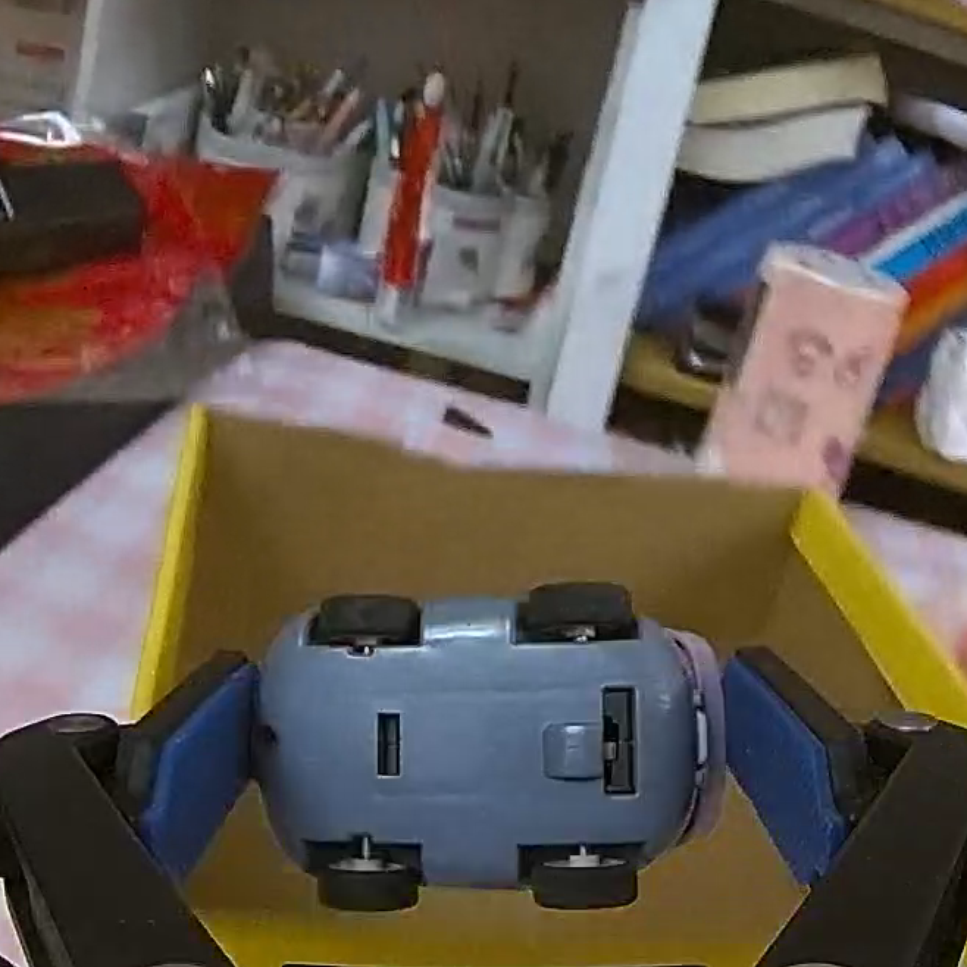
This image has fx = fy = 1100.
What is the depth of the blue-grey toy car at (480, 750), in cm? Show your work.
Physical size ≈ 3.8 cm
Opposite edges: (479, 597), (481, 890)
Apparent size = √((481 - 479)² + (890 - 597)²) = 293 px
Depth = focal length · physical size / apparent size = 1100 · 3.8 / 293 = 14.3 cm
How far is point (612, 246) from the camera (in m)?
0.689
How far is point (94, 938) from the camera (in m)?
0.065
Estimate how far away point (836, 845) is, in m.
0.100
